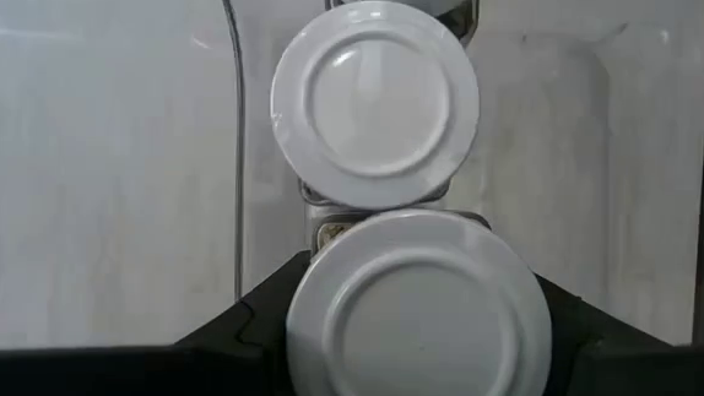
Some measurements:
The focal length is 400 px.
* **the white-topped jar at 421,325 camera depth:** 68 millimetres
* **pixel 41,336 ↔ the white-topped jar at 421,325 distance:** 225 millimetres
* **real distance pixel 6,54 to pixel 337,350:** 240 millimetres
* **pixel 595,4 depth from viewpoint:** 205 millimetres
* **pixel 6,54 depth estimate:** 204 millimetres
* **nearer of pixel 413,345 and pixel 41,336:** pixel 413,345
* **pixel 337,350 z distance from camera:** 67 millimetres
